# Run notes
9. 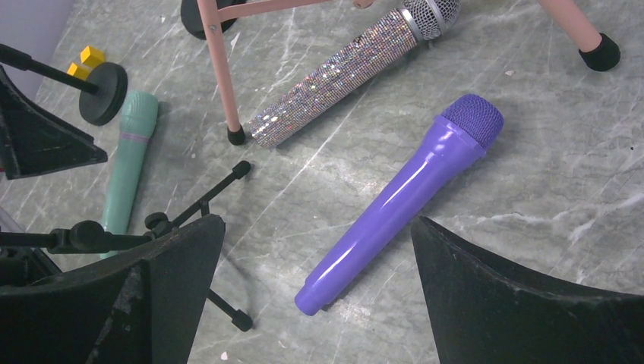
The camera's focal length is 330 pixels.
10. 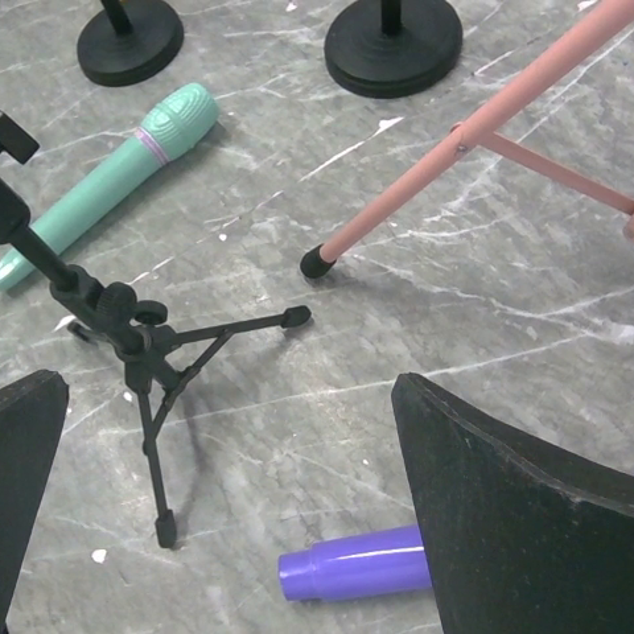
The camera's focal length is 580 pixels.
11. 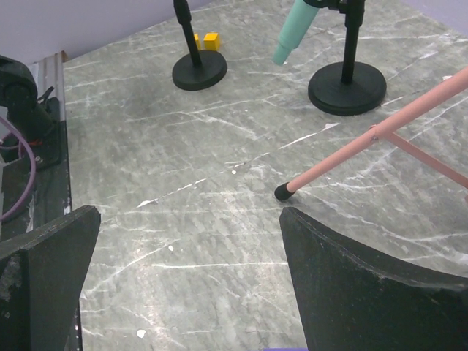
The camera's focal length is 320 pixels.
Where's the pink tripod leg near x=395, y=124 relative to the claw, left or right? Right, I think.
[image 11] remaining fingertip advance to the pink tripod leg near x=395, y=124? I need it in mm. 128 mm.
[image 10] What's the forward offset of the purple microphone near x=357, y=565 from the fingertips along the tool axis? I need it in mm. 14 mm along the approach axis.
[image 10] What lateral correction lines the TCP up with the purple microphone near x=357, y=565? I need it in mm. 65 mm right, more or less.
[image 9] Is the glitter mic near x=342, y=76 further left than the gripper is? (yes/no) No.
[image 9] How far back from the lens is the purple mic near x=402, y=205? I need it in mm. I'd estimate 264 mm.
